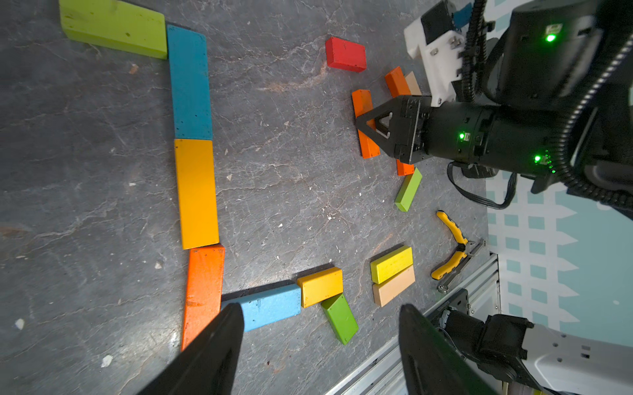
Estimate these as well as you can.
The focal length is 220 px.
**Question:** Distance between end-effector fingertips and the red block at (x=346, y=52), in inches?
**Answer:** 12.0 inches

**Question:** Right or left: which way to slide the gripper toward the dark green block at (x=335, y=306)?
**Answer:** Right

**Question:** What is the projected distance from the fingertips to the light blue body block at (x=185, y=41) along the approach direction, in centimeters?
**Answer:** 16.5 centimeters

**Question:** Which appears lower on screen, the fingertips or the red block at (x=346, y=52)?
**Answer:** The fingertips

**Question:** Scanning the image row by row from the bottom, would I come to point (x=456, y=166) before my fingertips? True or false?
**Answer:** False

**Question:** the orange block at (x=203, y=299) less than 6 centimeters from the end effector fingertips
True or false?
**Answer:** False

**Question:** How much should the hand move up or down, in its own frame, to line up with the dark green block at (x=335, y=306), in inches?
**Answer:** 6.4 inches down

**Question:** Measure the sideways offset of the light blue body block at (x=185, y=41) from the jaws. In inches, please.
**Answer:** 4.6 inches to the left

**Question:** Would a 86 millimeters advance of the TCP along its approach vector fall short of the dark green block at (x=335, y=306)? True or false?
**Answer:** True

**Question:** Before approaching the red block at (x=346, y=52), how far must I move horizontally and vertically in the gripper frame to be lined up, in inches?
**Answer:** 1.5 inches to the right; 4.3 inches up

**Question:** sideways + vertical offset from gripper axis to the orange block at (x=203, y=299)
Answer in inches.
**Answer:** 4.1 inches to the left; 3.3 inches down

